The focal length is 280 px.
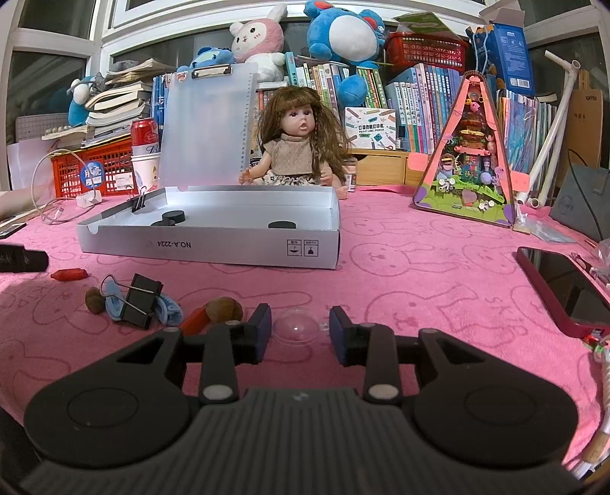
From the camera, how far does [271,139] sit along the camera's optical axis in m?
0.554

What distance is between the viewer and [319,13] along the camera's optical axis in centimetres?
55.3

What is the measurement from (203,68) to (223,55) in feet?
0.257

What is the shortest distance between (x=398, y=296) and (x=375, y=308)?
28 millimetres

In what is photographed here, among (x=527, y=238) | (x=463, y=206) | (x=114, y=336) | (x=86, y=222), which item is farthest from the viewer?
(x=463, y=206)

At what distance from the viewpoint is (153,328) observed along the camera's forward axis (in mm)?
160

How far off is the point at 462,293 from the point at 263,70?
632 mm

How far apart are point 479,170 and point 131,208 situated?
55.7 cm

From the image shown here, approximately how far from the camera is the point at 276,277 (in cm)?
23.7

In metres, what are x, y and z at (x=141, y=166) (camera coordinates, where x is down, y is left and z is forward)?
(-0.173, 0.364, 0.554)

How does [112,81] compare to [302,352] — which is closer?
[302,352]

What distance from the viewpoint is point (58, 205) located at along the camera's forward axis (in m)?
0.565

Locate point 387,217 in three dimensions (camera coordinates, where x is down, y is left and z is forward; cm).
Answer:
(-3.8, -13.0, 41.4)

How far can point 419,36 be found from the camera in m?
0.529

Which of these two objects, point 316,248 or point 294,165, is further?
point 294,165

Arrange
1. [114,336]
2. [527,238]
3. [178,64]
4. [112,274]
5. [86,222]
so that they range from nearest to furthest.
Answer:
[114,336], [112,274], [86,222], [527,238], [178,64]

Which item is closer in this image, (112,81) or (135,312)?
(135,312)

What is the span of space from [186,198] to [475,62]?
82.3 cm

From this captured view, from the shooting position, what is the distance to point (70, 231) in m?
0.349

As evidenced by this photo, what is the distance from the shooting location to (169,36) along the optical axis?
690mm

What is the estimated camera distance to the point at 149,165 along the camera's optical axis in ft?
1.842

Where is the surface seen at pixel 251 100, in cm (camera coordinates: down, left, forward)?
(-30.9, 11.0, 55.7)

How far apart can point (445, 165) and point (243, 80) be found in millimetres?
460
